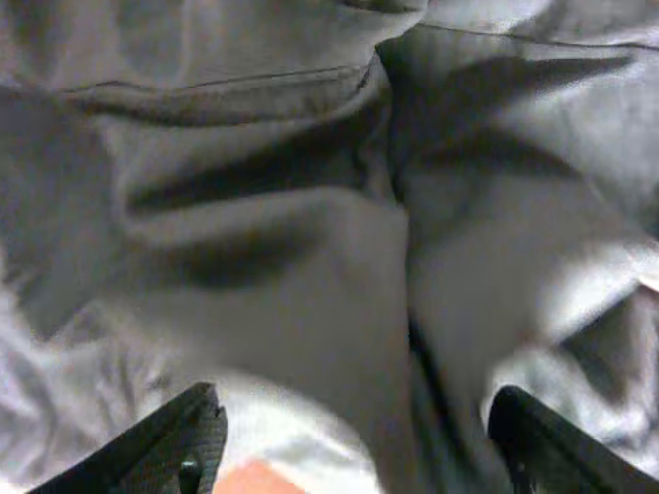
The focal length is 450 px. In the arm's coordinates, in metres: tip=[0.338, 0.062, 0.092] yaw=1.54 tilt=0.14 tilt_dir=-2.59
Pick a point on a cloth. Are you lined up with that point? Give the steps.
Cloth: pixel (349, 198)
Where the gripper would land: (374, 257)
Offset right in the image ≈ -0.010 m
Offset up in the image ≈ 0.028 m
Image right, in the arm's axes = (cos(yaw), sin(yaw)) = (cos(1.54), sin(1.54)) = (0.031, 1.000)
Image up, in the arm's axes = (-sin(yaw), cos(yaw)) = (-1.000, 0.031)
Move = offset right × image right + offset up × image up = -0.010 × (0.031, 1.000) + 0.028 × (-1.000, 0.031) = (-0.028, -0.009) m
New position = tip + move = (0.338, 0.062) + (-0.028, -0.009) = (0.310, 0.053) m
Length of the move = √((-0.028)² + (-0.009)²) = 0.029 m
Lined up (within 0.02 m)? 0.029 ≥ 0.02, so no
